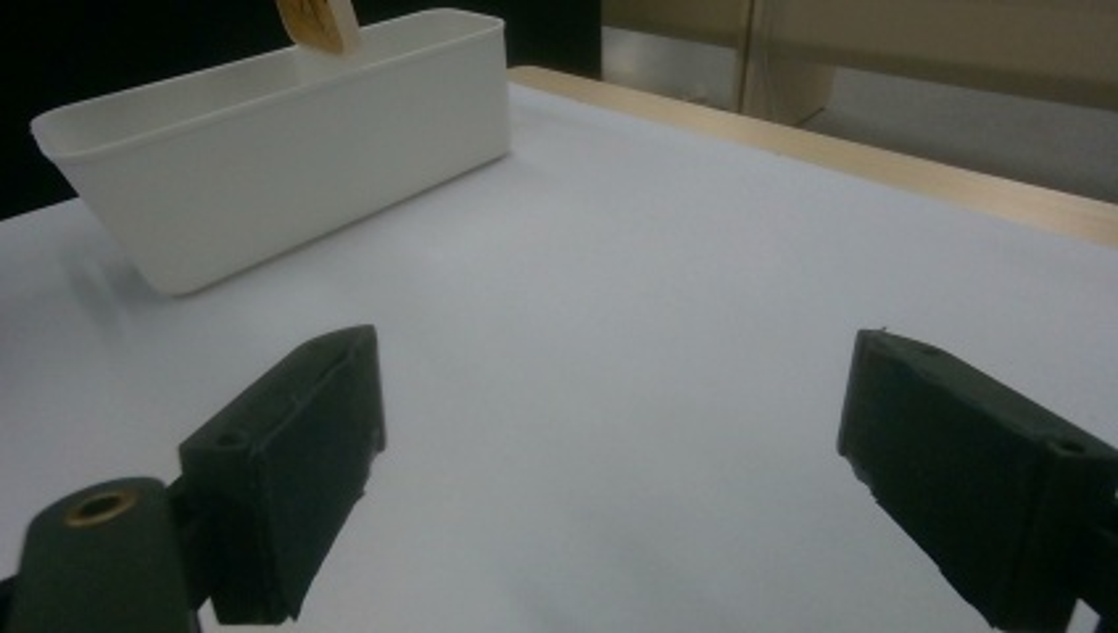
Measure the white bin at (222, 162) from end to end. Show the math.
Real span ≈ 25.6 cm
Edges: (94, 208), (507, 98)
Span in pixels = sqrt((507 - 94)^2 + (208 - 98)^2) = 427 px
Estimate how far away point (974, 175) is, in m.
0.408
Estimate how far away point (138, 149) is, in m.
0.285
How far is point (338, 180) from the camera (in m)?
0.360
